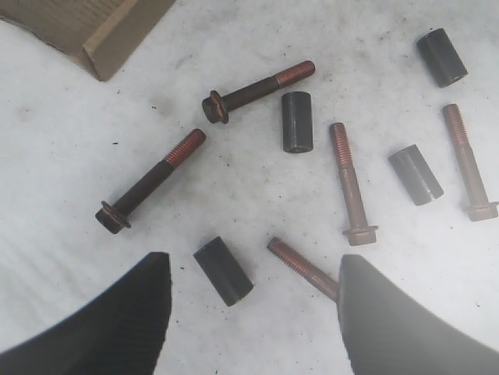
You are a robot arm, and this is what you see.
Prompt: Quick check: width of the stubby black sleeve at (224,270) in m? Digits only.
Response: 0.017

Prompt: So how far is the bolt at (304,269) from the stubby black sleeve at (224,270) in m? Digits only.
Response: 0.045

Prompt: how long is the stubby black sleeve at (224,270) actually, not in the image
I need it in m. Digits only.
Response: 0.033

